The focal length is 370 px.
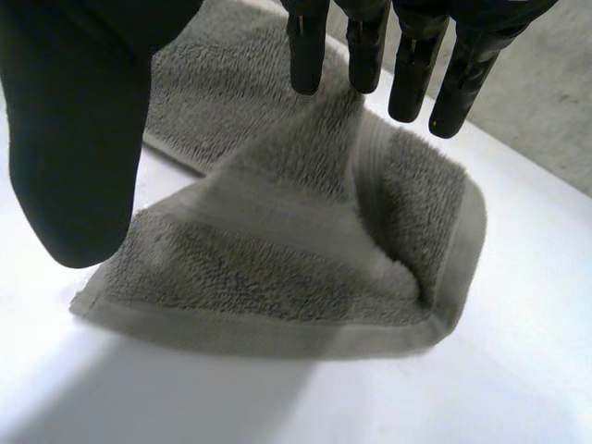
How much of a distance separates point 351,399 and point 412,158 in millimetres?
132

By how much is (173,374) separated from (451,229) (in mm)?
156

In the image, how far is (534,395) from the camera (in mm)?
231

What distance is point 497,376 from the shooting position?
22.8cm

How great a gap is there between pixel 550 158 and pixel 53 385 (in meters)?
0.77

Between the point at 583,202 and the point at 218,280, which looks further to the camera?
the point at 583,202

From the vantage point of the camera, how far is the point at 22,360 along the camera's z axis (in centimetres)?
13.9

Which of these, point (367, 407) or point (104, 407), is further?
point (367, 407)

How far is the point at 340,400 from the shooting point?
17.6 cm

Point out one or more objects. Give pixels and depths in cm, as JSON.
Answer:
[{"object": "towel", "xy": [296, 240], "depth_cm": 20.7}]

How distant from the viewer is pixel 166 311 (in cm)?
16.9

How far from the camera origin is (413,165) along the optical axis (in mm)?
205

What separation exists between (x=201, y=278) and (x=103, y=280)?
0.04m

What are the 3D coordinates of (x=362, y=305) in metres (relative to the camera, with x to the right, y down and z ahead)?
(0.040, 0.050, 0.210)

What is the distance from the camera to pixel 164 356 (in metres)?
0.16

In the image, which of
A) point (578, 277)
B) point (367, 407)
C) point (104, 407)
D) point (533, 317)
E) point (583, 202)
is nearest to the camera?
point (104, 407)

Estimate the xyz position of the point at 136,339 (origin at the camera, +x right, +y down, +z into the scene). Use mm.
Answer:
(-68, 53, 159)

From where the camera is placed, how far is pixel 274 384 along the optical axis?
6.63 inches
